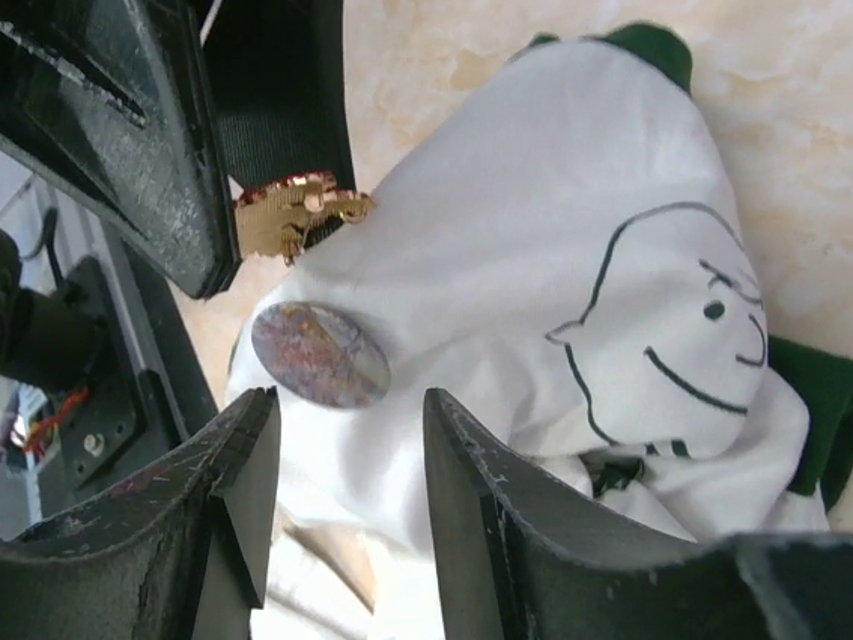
**Check the distance from my fingertips to the garment seen at (543, 279). A rough figure will do.**
Around 8 centimetres.

**So if I just push forward from here, do I pass within 4.5 centimetres of the shiny round badge?**
Yep.

**What's the forward offset of the shiny round badge from the fingertips along the tool axis? A rough figure will do.**
Around 3 centimetres.

